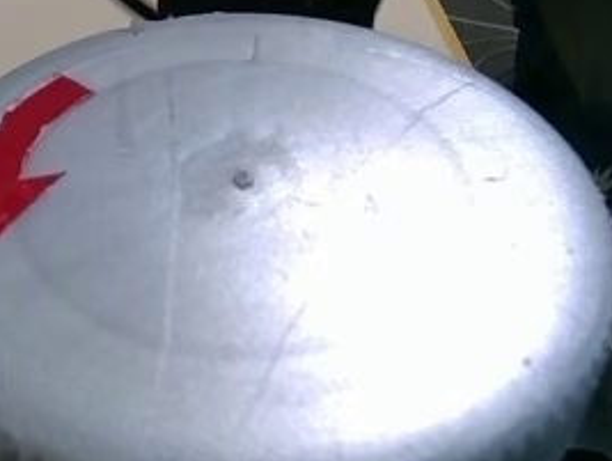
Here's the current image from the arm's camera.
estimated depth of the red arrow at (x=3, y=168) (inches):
3.1
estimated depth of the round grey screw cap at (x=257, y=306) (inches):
2.7
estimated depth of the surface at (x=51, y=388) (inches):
2.5
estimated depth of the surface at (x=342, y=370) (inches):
2.6
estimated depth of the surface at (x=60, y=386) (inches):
2.5
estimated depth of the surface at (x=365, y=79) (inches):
3.6
